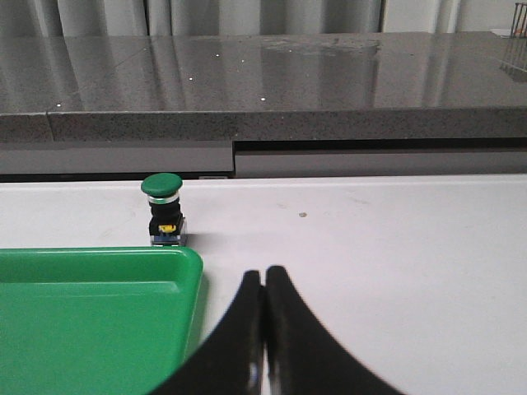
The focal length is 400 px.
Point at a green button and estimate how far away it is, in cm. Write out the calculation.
Position in the image: (161, 184)
Opposite edges: (141, 185), (181, 185)
Span in pixels = 181 - 141 = 40 px
Actual span: about 3.7 cm
Distance from the camera = focal length * actual span / span in pixels = 400 * 3.7 / 40 = 37.0 cm
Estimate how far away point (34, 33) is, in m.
1.087
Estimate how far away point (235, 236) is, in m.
0.441
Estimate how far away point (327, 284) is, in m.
0.373
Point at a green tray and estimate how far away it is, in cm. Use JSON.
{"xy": [95, 320], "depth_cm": 33.8}
